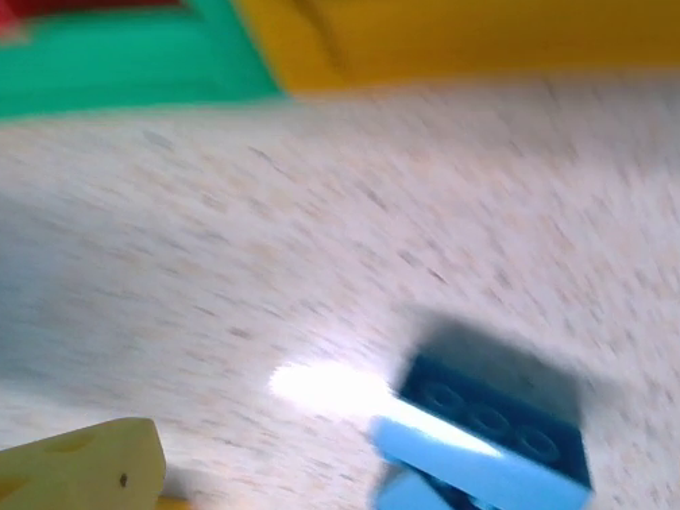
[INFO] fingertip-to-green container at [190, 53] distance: 110 millimeters
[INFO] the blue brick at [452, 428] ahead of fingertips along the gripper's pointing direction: 45 millimeters
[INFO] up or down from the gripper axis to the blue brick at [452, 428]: down
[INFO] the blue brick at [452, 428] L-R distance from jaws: right: 10 millimeters
